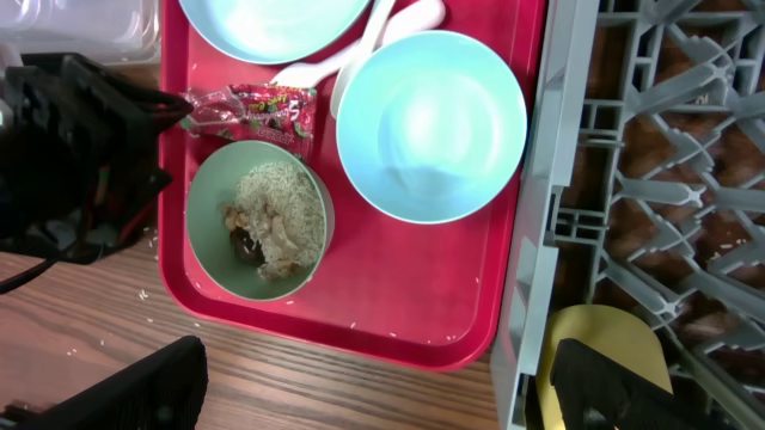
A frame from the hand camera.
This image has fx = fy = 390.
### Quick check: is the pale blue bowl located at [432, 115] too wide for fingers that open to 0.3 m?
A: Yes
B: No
B

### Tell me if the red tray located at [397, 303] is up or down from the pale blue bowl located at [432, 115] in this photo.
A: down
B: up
A

